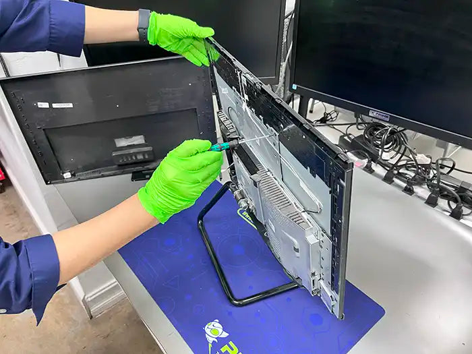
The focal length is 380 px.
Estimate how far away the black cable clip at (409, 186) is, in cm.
102.4
